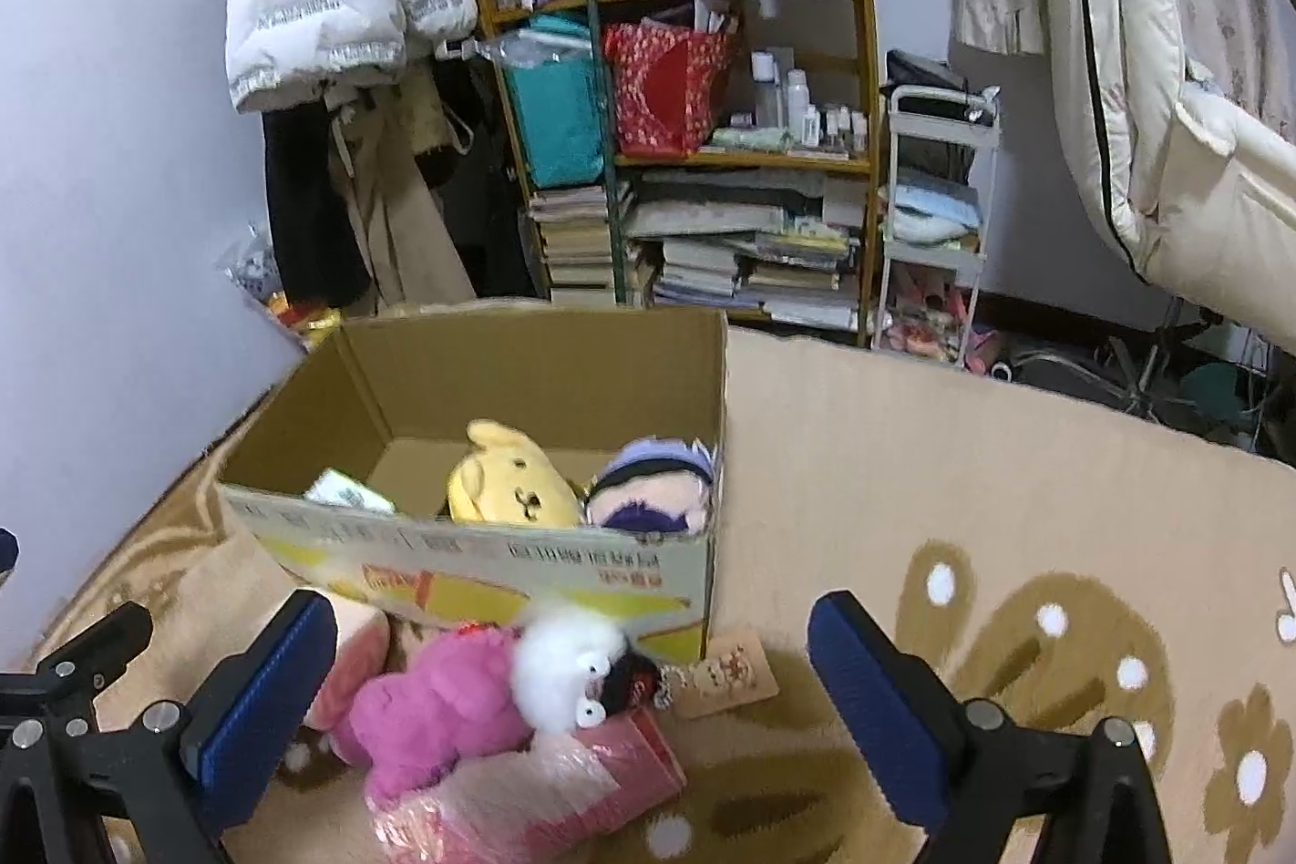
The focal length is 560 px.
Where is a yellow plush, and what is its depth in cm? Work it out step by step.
Pixel: (511, 480)
Edges: (450, 469), (562, 476)
Size in pixels = sqrt((562 - 450)**2 + (476 - 469)**2) = 112 px
True size ~ 5.9 cm
Depth = focal length * true size / size in pixels = 560 * 5.9 / 112 = 29.5 cm
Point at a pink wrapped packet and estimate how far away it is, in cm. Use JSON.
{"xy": [539, 795], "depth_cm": 19.9}
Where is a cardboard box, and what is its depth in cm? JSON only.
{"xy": [484, 567], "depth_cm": 22.3}
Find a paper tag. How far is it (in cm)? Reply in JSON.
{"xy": [725, 676], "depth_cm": 24.8}
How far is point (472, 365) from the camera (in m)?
0.339
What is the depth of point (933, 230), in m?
0.771
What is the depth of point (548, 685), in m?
0.222
